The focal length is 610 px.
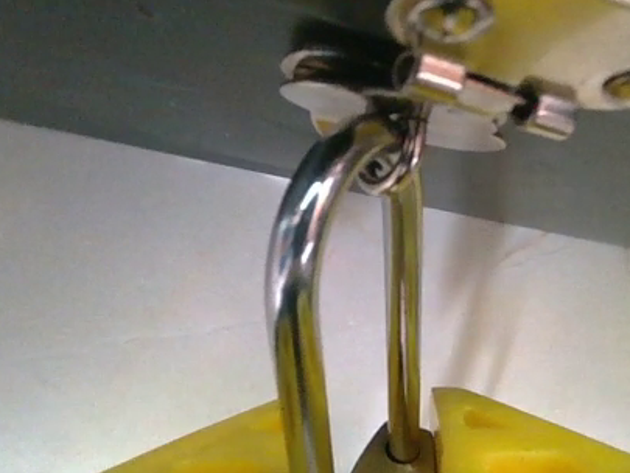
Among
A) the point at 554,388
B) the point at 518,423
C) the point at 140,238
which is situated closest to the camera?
the point at 518,423

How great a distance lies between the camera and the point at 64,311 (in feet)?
0.33

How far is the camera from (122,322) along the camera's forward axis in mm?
103

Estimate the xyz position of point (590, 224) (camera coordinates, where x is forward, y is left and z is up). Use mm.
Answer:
(121, -56, 2)

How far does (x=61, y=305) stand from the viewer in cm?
10.0

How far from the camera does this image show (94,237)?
0.10 meters

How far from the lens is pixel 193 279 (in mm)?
107

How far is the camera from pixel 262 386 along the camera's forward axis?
4.34 inches

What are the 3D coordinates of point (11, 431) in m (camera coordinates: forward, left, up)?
(0.097, 0.045, -0.029)

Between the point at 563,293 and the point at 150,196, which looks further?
the point at 563,293

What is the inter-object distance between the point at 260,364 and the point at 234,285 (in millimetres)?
15

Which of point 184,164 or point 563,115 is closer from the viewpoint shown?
point 563,115

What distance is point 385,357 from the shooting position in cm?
11.9

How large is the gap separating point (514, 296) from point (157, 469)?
0.09 meters

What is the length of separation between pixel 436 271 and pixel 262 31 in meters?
0.08

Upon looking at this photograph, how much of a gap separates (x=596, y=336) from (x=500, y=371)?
29 mm

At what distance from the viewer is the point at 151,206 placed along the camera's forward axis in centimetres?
10.5
